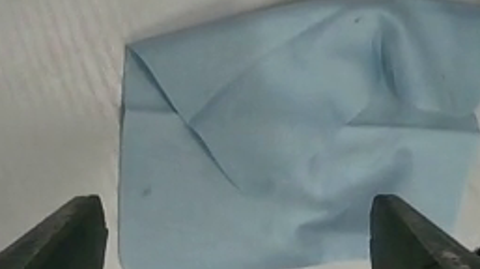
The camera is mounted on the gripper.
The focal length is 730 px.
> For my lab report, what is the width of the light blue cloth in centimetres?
8.6
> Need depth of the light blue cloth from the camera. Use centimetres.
22.6
